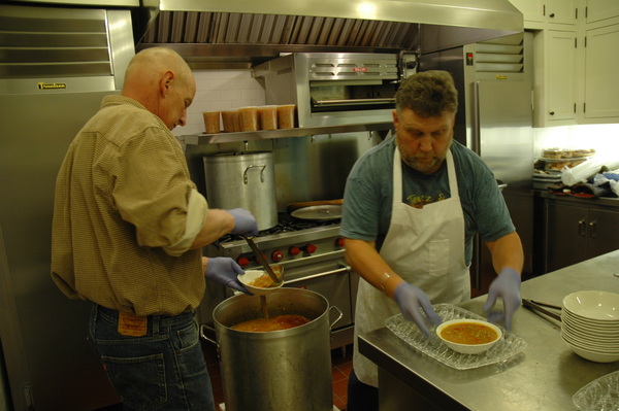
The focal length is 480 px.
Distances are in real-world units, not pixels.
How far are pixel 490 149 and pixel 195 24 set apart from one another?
2.67 m

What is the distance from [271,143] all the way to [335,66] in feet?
2.58

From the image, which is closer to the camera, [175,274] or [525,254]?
[175,274]

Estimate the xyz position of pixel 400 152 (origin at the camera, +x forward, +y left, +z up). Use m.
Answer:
(1.86, -0.35, 0.20)

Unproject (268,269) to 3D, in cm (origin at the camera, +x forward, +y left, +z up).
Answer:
(209, 18, -28)

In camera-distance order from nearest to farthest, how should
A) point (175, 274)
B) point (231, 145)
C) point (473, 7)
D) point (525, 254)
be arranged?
point (175, 274), point (473, 7), point (231, 145), point (525, 254)

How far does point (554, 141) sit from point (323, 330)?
426 centimetres

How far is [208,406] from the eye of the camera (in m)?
1.89

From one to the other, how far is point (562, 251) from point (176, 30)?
389cm

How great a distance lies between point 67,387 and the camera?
2.69 m

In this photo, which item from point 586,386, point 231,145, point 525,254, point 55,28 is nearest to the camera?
point 586,386

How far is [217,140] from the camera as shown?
3.01 metres

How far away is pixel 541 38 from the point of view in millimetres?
4508

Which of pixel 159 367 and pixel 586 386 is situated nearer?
pixel 586 386

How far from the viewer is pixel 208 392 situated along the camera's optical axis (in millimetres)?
1896

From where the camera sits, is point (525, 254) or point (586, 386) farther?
point (525, 254)

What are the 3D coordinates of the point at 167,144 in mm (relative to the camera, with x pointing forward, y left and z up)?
(1569, 460, 197)

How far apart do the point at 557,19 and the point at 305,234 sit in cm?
336

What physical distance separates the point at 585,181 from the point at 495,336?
369 cm

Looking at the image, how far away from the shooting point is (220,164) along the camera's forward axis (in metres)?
3.10

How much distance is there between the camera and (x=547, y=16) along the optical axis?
4492mm

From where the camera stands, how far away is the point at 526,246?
4.66m

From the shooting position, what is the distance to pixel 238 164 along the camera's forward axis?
3104 millimetres
